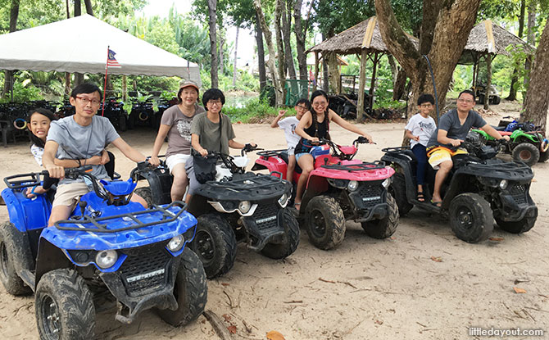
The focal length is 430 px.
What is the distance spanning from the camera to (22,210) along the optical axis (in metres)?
3.64

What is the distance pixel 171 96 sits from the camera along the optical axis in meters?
23.2

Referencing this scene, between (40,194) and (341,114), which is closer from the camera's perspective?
(40,194)

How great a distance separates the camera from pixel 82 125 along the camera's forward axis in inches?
145

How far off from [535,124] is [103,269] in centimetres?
1141

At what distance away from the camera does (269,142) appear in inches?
512

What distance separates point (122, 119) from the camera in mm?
15172

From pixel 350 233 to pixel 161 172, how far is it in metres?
2.59

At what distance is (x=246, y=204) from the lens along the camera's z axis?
4.11 metres

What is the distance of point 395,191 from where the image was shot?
21.1ft

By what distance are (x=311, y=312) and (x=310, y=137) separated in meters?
2.38

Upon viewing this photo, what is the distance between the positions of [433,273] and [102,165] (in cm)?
347

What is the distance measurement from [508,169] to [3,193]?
18.2 feet

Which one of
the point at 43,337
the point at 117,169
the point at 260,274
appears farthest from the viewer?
the point at 117,169

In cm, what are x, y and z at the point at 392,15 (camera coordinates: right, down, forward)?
(222, -291, 811)

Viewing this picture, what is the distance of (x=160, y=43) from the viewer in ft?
126

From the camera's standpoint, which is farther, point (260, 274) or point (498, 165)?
point (498, 165)

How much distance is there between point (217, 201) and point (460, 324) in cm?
237

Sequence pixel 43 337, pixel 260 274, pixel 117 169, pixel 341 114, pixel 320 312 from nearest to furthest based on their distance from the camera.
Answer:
1. pixel 43 337
2. pixel 320 312
3. pixel 260 274
4. pixel 117 169
5. pixel 341 114

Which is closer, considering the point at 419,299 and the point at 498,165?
the point at 419,299

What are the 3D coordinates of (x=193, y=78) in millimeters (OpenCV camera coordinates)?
(-2591, -2946, 13781)

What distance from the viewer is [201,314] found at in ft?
11.6

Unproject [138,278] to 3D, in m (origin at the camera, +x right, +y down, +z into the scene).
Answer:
(-0.90, 0.72, 2.86)
